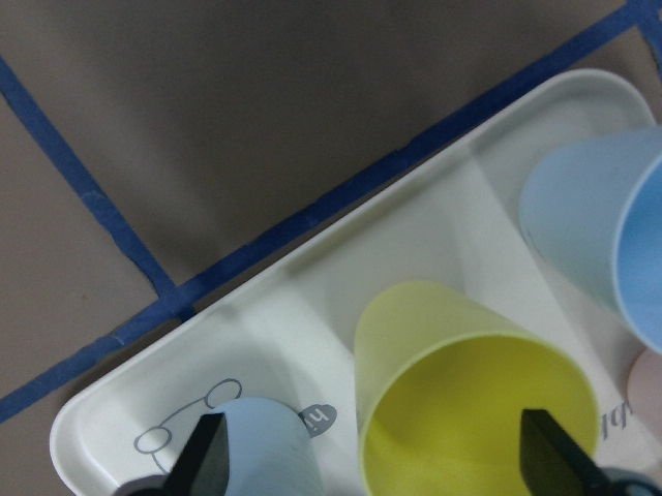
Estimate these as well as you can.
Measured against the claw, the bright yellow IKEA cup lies right.
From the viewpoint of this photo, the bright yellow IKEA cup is 21.3 cm away.
